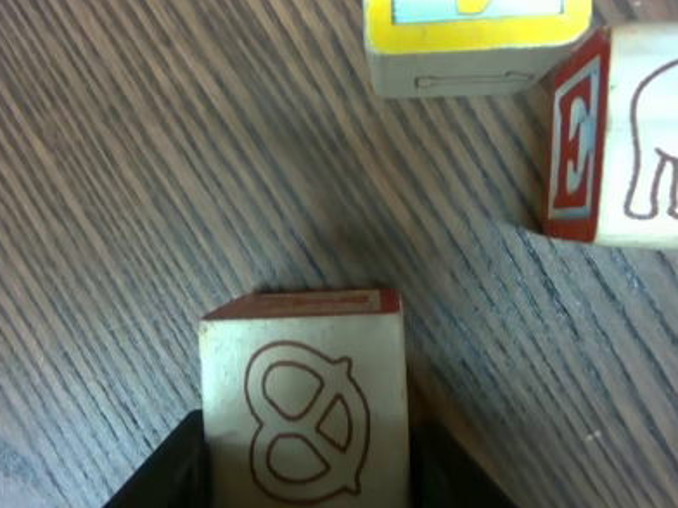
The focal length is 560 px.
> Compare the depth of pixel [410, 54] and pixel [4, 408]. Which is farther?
Pixel [4, 408]
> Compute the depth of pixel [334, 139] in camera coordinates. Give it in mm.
106 millimetres
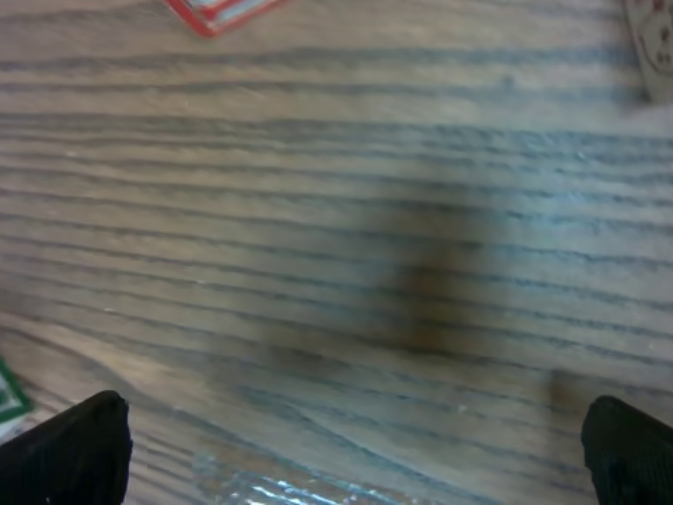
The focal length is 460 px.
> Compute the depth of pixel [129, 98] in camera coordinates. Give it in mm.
146 millimetres
